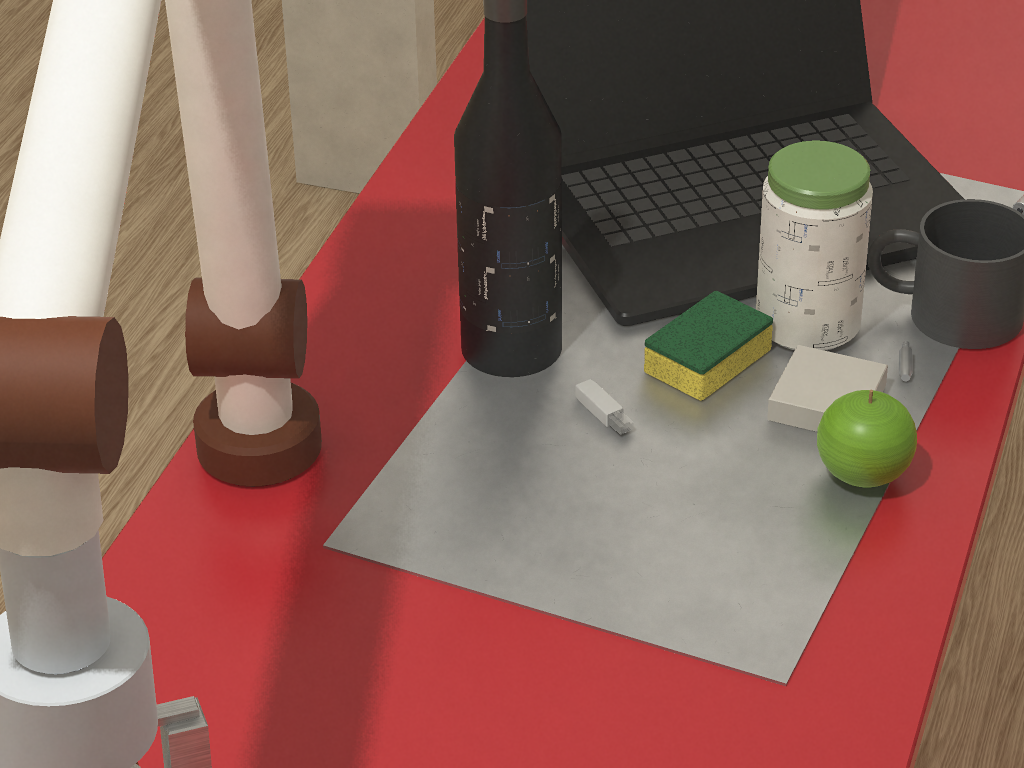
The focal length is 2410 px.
**From this vantage point, how far off is the plug seen at x=905, y=361? (in cm)**
178cm

**Which has the larger distance to the camera, the laptop seen at x=705, y=136 or the box seen at x=819, y=385?**
The laptop

**How far away does point x=476, y=168 sit from the point where this was shot? (in cm)**
168cm

**Estimate the true distance between the laptop seen at x=705, y=136 and the box seen at x=819, y=385. (in cm)**
36cm

**Which one is closer up, point x=87, y=539 or point x=1, y=603?**
Point x=87, y=539

**Depth to point x=491, y=203, please. (in cm)**
169cm

**Okay, point x=337, y=654 versus point x=765, y=97: which one's closer to the camera?**
Point x=337, y=654

**What's the camera depth reading for point x=1015, y=374? (in cm)**
178cm

